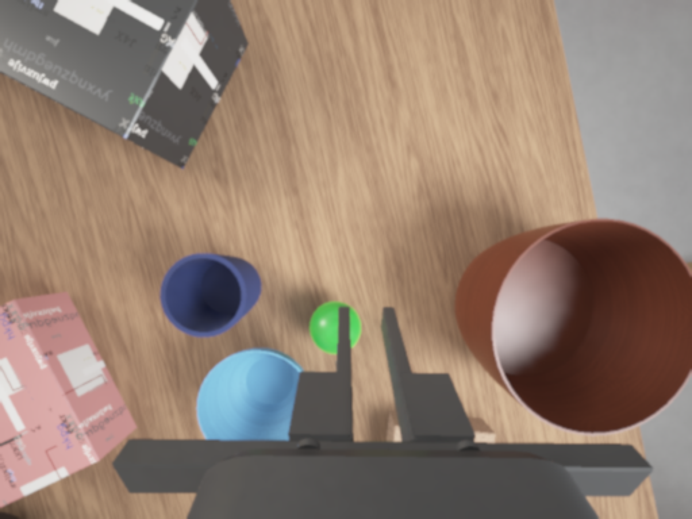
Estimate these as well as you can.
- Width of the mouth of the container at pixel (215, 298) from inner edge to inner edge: 5.0 cm
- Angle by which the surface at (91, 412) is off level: 90 degrees
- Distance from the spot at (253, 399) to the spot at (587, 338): 28.7 cm
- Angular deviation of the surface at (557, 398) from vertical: 6 degrees
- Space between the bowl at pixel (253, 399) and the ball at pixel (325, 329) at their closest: 1.8 cm
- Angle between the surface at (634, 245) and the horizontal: 88 degrees
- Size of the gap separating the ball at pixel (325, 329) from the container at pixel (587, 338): 7.8 cm
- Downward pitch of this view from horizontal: 87 degrees
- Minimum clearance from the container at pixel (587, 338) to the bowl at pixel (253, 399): 11.9 cm
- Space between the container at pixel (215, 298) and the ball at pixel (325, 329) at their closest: 4.6 cm
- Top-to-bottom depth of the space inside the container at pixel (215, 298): 4.2 cm
